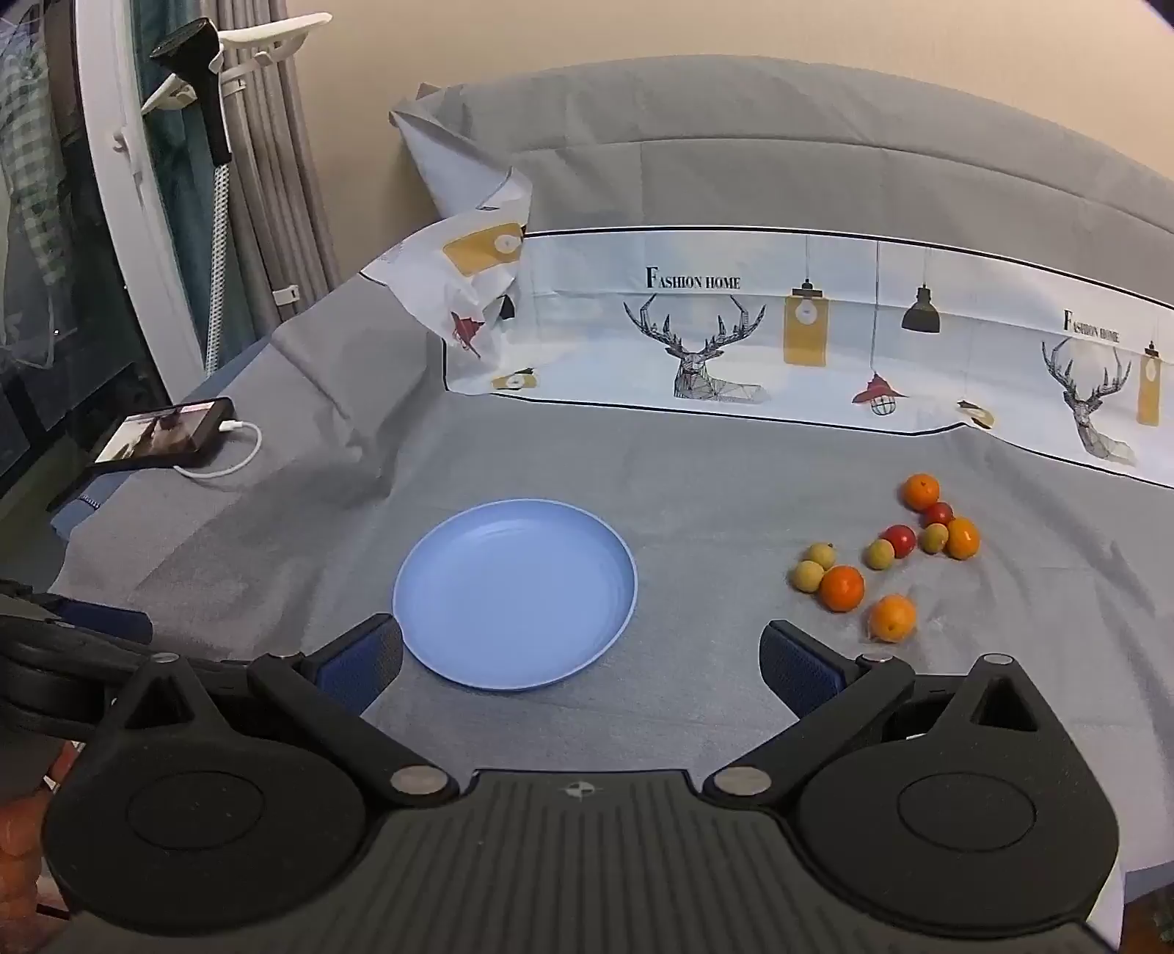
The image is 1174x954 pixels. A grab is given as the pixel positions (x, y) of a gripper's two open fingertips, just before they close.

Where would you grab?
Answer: [[915, 519], [962, 567]]

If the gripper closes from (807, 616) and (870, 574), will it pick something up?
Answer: Yes

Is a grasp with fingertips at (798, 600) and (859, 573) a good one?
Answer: Yes

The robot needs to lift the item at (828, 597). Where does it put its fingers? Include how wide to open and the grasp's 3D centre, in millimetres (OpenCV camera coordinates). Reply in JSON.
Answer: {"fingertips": [[785, 569], [870, 594]], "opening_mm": 78, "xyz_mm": [204, 76, 423]}

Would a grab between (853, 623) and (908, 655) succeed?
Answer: No

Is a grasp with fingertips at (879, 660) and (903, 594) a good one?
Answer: Yes

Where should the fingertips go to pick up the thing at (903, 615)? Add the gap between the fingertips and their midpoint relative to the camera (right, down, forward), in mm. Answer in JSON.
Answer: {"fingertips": [[858, 609], [918, 641]], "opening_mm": 58, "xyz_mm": [242, 107, 380]}

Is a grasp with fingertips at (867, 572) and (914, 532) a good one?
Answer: Yes

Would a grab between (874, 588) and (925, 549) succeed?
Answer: No

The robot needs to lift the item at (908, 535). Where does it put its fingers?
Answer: [[881, 522], [914, 566]]

